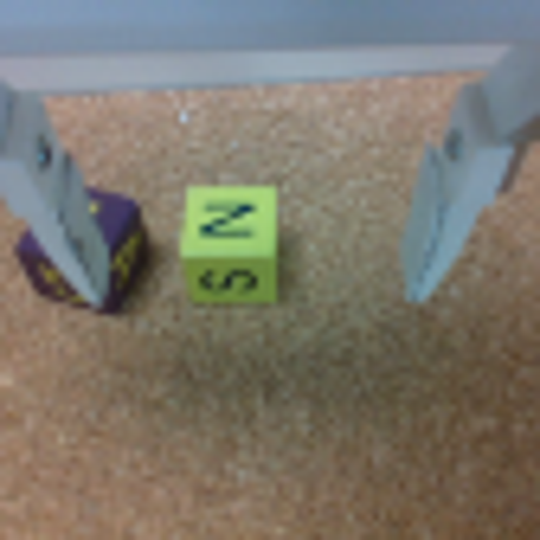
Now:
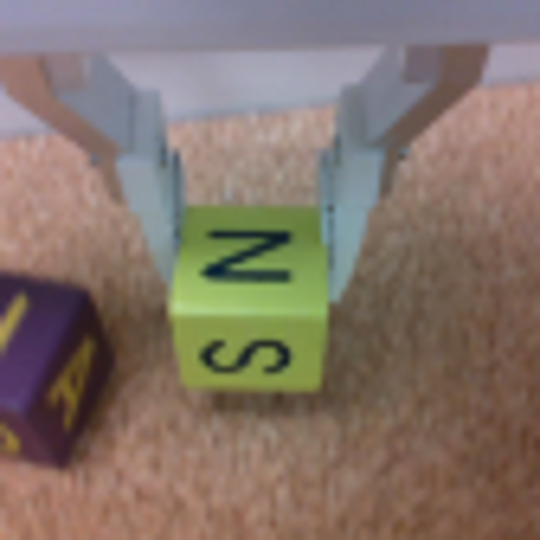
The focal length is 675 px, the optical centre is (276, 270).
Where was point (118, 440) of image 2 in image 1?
[151, 301]
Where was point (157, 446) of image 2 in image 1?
[175, 307]
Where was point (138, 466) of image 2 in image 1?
[162, 317]
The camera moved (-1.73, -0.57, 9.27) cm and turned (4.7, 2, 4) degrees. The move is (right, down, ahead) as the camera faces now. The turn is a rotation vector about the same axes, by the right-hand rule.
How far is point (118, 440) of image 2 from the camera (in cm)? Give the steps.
Match in image 1: (151, 301)
Lens distortion: small
Corrected for the turn = (151, 301) rotated by (-4.7, -2, -4) degrees = (130, 367)
Parallax in y = 367 - 440 = -73 px
Pixels from centre = 367 - 270 = 97 px
Depth = (focal length * move down - pixels from centre * move ahead) / parallax = (675 * (-0.57) - 97 * 9.27) / (-73) = (-384.75 - 899.19) / (-73) = -1283.94 / (-73) = 17.6 cm
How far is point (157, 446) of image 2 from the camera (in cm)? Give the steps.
Match in image 1: (175, 307)
Lens distortion: small
Corrected for the turn = (175, 307) rotated by (-4.7, -2, -4) degrees = (155, 371)
Parallax in y = 371 - 446 = -75 px
Pixels from centre = 371 - 270 = 101 px
Depth = (focal length * move down - pixels from centre * move ahead) / parallax = (675 * (-0.57) - 101 * 9.27) / (-75) = (-384.75 - 936.27) / (-75) = -1321.02 / (-75) = 17.6 cm
